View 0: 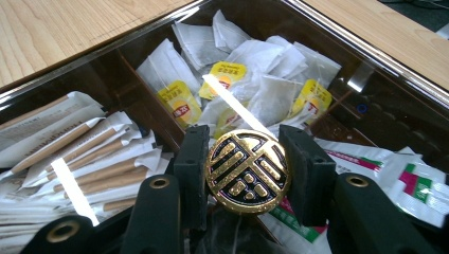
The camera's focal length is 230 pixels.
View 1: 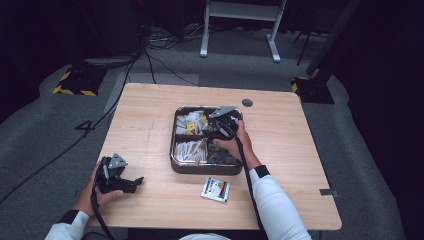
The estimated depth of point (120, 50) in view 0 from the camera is 15.8 centimetres.
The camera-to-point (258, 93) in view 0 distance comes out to 14.8 centimetres.
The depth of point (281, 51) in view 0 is 16.2 centimetres.
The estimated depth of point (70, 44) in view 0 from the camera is 23.5 centimetres.
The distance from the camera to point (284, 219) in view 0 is 11.6 centimetres.
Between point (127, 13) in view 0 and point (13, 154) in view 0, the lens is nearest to point (13, 154) in view 0.
